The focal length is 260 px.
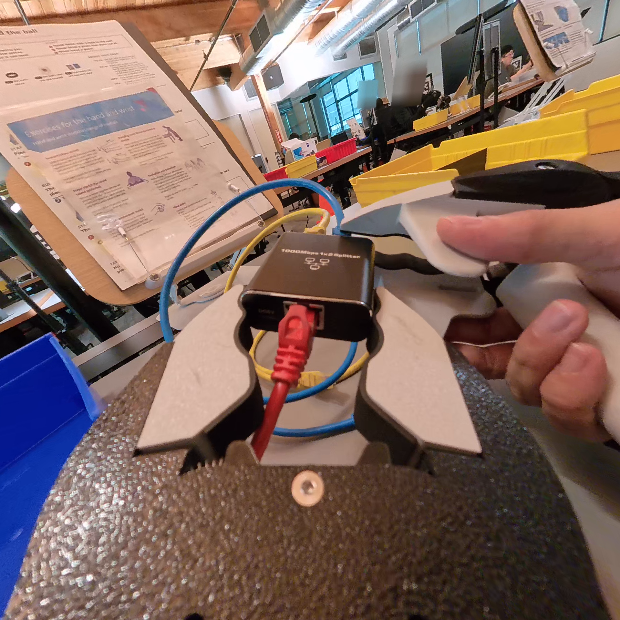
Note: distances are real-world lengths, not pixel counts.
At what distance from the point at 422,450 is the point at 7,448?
0.447 meters

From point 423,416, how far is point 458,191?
0.104m

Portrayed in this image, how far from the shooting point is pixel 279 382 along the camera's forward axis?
9.5 cm

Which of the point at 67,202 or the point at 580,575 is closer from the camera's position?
the point at 580,575

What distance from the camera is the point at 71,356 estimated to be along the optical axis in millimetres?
2114

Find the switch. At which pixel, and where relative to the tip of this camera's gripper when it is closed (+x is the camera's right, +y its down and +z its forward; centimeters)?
(313, 278), offset (0.2, -0.3, -3.2)

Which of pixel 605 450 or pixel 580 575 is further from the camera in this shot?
pixel 605 450

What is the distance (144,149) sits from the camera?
41.3cm

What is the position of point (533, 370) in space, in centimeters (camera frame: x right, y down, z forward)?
(9.4, 2.6, 10.9)

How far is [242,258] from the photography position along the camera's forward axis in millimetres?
299

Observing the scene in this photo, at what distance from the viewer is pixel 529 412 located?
0.530 feet

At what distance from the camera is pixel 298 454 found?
19.0 centimetres

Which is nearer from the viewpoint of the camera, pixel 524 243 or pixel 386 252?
pixel 524 243

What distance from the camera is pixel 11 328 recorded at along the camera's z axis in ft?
4.416

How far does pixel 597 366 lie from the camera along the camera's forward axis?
9.1cm

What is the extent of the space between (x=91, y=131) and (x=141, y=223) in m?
0.155

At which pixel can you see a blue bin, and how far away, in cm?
(30, 402), 30.2 cm

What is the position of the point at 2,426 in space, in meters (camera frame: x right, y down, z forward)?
(-0.340, 0.129, 0.288)

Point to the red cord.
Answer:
(292, 345)

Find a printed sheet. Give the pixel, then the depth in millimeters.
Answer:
(100, 161), 384 millimeters

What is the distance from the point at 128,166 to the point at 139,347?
289 mm
